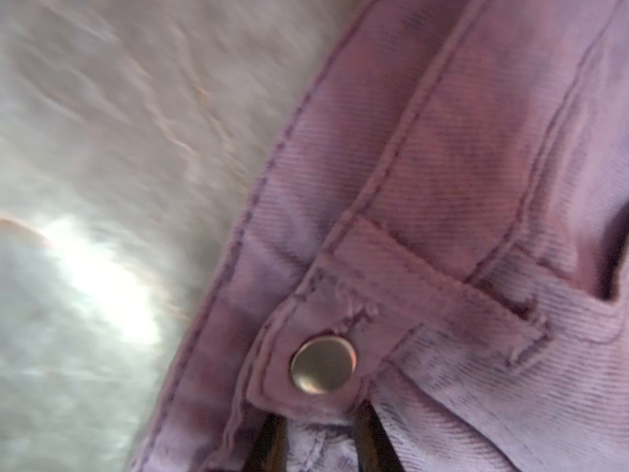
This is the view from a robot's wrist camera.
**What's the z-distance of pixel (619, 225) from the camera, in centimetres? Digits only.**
10.4

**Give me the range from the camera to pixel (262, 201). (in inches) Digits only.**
3.3

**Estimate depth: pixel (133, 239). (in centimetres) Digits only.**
8.1

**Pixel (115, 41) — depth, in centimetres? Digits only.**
7.2

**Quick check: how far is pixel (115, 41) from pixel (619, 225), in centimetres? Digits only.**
15.6

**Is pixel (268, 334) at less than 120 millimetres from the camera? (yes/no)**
yes

